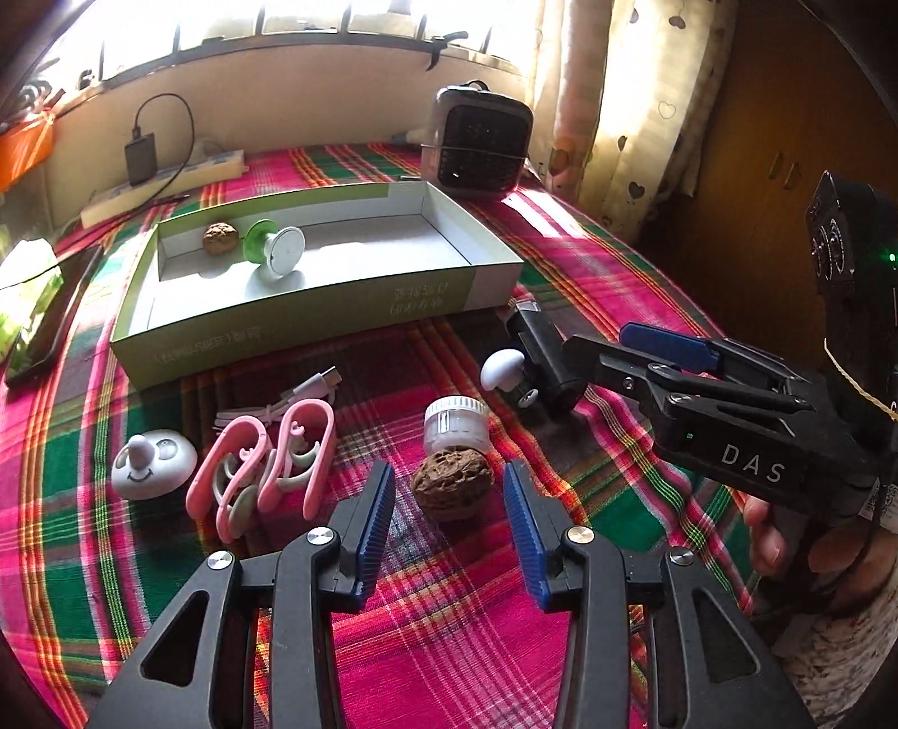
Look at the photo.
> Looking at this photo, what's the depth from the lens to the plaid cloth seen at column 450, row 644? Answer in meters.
Approximately 0.100 meters
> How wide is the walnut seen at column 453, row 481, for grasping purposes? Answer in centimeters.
Approximately 2.9 centimeters
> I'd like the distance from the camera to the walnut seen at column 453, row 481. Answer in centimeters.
Approximately 11.7 centimeters
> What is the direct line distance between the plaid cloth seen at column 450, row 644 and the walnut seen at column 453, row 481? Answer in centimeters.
Approximately 6.3 centimeters
